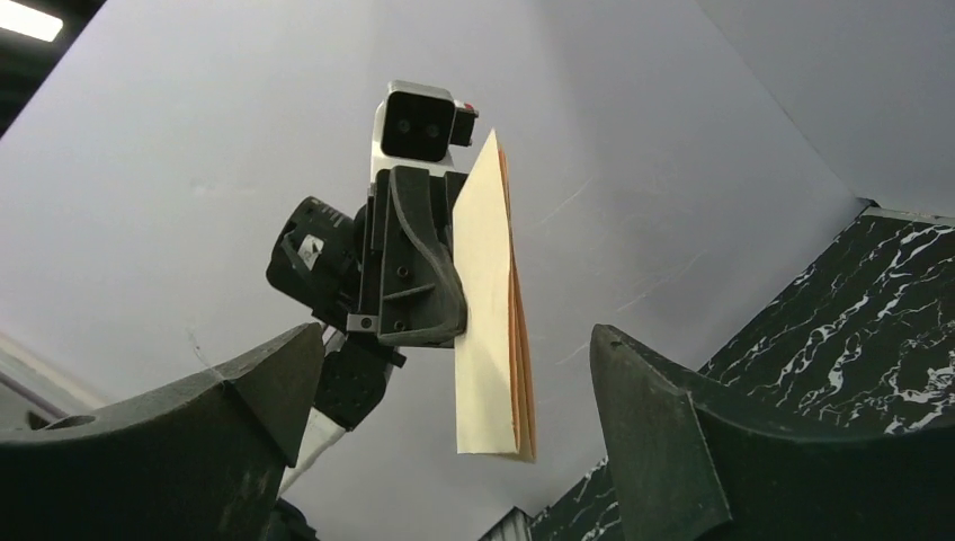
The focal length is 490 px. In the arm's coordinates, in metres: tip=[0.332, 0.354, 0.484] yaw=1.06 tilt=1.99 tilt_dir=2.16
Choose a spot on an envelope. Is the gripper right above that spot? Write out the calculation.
Envelope: at (487, 306)
Spot straight below the gripper: (517, 392)
Offset right in the image ≈ 0.006 m (measured in the arm's xy plane; from this camera angle, the point appears left of the landing spot)
Offset up in the image ≈ 0.033 m
Image right, in the arm's axes = (cos(yaw), sin(yaw)) = (cos(1.06), sin(1.06)) = (0.489, 0.872)
Image up, in the arm's axes = (-sin(yaw), cos(yaw)) = (-0.872, 0.489)
Move = offset right × image right + offset up × image up = 0.006 × (0.489, 0.872) + 0.033 × (-0.872, 0.489) = (-0.026, 0.021) m
Target = tip + move = (0.332, 0.354) + (-0.026, 0.021) = (0.306, 0.375) m
Distance to move = √((-0.026)² + 0.021²) = 0.033 m
Lined up (within 0.02 m)? 0.033 ≥ 0.02, so no
